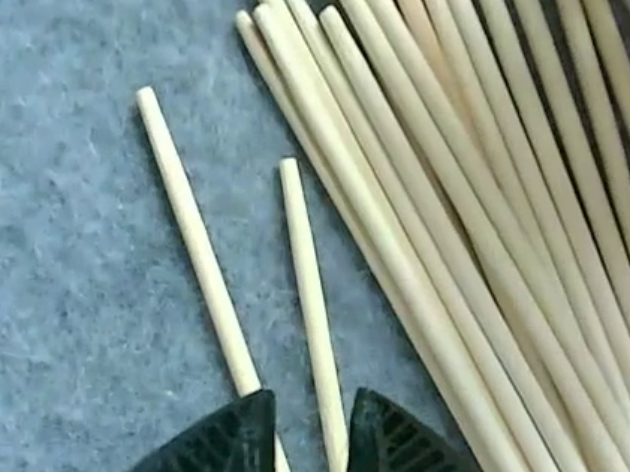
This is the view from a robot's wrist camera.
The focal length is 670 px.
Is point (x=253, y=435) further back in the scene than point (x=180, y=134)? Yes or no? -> no
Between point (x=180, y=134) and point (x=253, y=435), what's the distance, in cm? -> 8.5
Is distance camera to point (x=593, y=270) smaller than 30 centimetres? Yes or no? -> yes
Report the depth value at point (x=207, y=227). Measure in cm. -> 16.8
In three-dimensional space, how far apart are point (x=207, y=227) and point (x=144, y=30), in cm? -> 5.1
